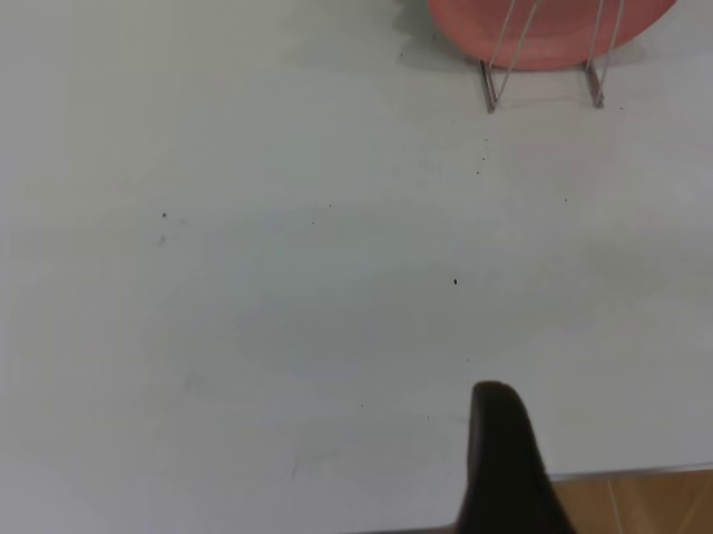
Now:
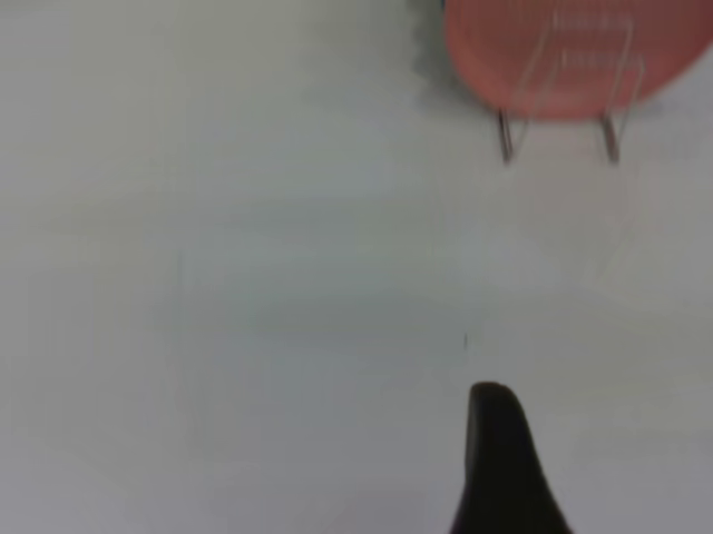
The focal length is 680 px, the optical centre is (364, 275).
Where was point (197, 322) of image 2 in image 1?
[186, 281]
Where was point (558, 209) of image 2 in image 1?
[544, 157]
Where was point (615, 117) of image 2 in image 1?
[597, 64]
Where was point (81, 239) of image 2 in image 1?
[66, 206]
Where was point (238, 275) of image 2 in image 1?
[226, 234]
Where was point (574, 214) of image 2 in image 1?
[560, 160]
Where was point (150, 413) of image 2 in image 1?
[143, 372]
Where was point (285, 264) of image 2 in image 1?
[272, 222]
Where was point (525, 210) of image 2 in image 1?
[511, 159]
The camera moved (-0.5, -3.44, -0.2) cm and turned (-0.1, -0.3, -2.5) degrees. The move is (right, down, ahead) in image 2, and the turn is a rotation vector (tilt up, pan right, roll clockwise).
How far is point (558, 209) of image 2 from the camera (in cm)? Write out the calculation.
In image 1: (544, 157)
Lens distortion: small
With the camera's turn undone = (544, 157) rotated by (0.1, 0.3, 2.5) degrees = (553, 164)
Parallax in y = 164 − 209 = -45 px
Pixels from centre = 164 − 275 = -111 px
Depth = (focal length × move down − pixels from centre × move ahead) / parallax = (680 × (-3.44) − (-111) × (-0.2)) / (-45) = (-2339.2 − 22.2) / (-45) = -2361.4 / (-45) = 52.5 cm
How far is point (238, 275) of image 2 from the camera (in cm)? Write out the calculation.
In image 1: (226, 234)
Lens distortion: small
With the camera's turn undone = (226, 234) rotated by (0.1, 0.3, 2.5) degrees = (232, 227)
Parallax in y = 227 − 275 = -48 px
Pixels from centre = 227 − 275 = -48 px
Depth = (focal length × move down − pixels from centre × move ahead) / parallax = (680 × (-3.44) − (-48) × (-0.2)) / (-48) = (-2339.2 − 9.6) / (-48) = -2348.8 / (-48) = 48.9 cm
